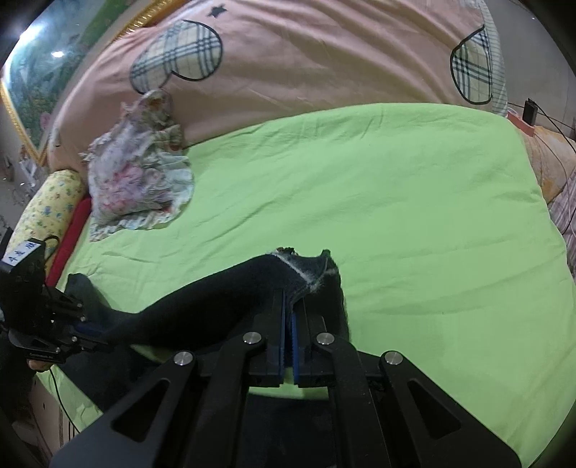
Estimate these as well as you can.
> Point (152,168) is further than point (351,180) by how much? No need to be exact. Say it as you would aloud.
ten centimetres
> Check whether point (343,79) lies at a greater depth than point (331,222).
yes
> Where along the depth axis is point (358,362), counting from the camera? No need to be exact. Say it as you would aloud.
six centimetres
